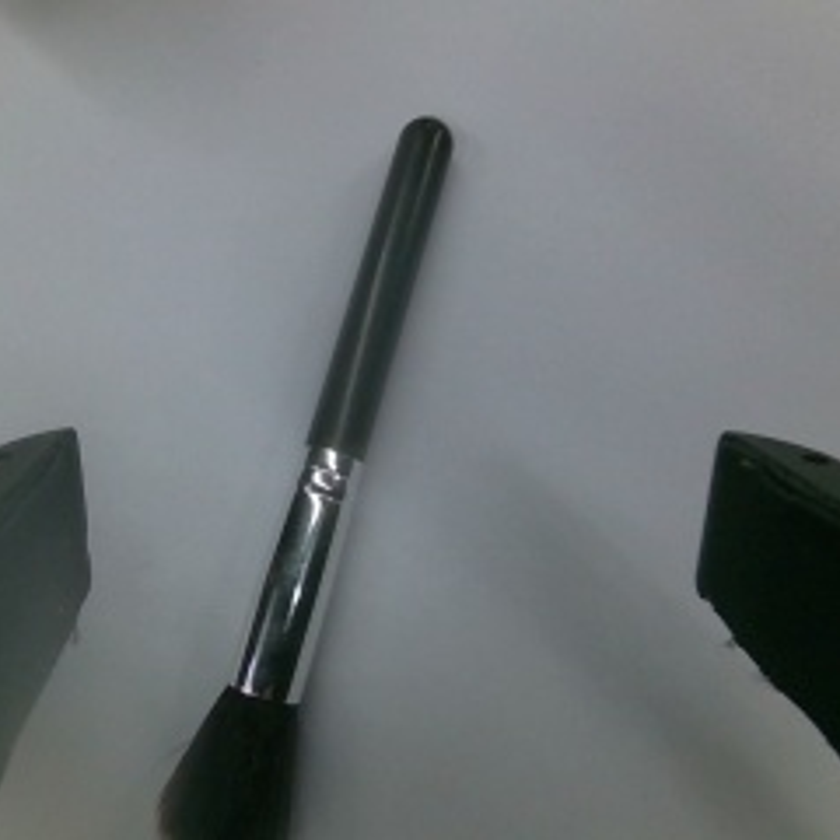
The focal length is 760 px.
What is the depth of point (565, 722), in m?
0.137
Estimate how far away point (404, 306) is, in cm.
15.1
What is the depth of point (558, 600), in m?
0.141
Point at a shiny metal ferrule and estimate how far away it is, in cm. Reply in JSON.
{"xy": [271, 677], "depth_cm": 13.5}
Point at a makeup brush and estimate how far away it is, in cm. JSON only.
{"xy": [225, 799], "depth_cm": 11.1}
